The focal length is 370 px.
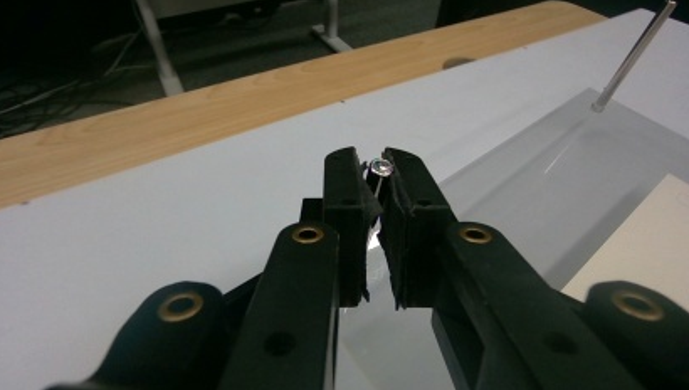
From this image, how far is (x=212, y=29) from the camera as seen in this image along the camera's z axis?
190.1cm

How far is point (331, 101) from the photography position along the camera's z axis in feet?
1.016

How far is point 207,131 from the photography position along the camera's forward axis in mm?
275

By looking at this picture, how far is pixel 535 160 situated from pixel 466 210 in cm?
7.1

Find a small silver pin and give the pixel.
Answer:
[378,167]

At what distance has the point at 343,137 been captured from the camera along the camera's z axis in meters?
0.244

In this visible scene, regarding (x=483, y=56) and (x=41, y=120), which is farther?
(x=41, y=120)

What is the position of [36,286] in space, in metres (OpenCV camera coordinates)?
(-0.139, 0.041, 0.164)

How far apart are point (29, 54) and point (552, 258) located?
6.115ft

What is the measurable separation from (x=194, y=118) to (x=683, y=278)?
0.321m

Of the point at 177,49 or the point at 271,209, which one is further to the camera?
the point at 177,49

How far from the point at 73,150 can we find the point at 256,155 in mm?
139

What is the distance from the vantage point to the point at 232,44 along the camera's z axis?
179.8 centimetres

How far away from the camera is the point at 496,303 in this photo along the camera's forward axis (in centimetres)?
5.8

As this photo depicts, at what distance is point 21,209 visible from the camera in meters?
0.193

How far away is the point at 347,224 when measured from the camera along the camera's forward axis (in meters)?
0.082

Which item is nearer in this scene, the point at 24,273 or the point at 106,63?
the point at 24,273

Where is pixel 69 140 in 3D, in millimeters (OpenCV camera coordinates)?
(-199, -40, 263)
